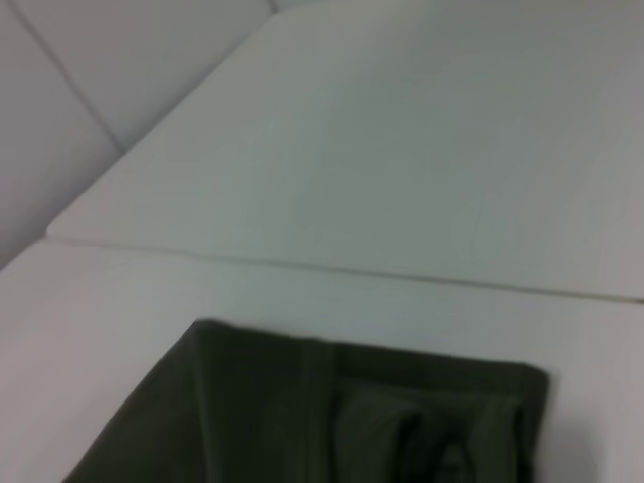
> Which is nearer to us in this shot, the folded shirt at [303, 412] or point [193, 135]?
the folded shirt at [303, 412]
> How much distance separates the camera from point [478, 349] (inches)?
14.5in
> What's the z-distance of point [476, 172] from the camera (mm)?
508mm
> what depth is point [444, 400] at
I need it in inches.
12.3in
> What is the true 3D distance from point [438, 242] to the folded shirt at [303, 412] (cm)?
19.3cm
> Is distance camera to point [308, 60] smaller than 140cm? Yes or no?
yes
